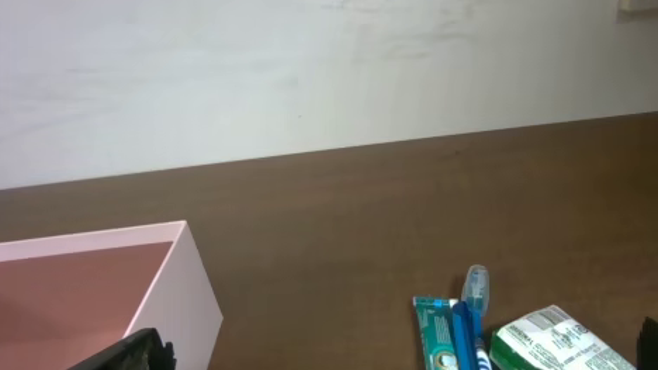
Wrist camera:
Trimming one side off the image so that the teal toothpaste tube is cut out, which side goes, the right or left?
A: right
B: left
Answer:
A
To move the teal toothpaste tube toward the frame edge it is already nearest, should the wrist yaw left or right?
A: right
B: left
Answer:
B
